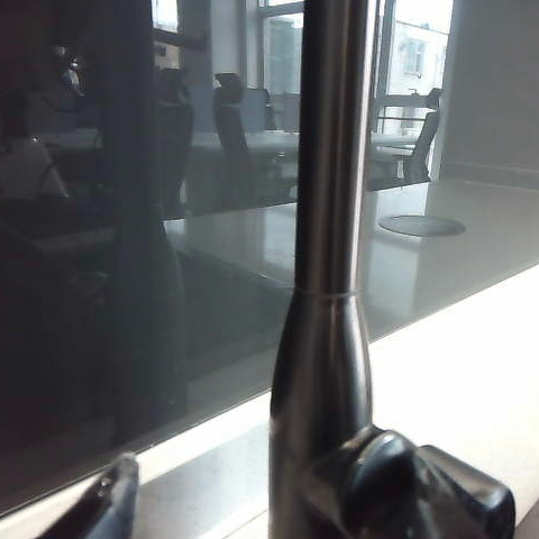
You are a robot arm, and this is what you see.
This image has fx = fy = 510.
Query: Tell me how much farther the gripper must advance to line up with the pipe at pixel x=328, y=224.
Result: About 9.5cm along the axis.
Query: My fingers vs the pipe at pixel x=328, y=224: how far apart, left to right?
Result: Approximately 1.1cm to the right.
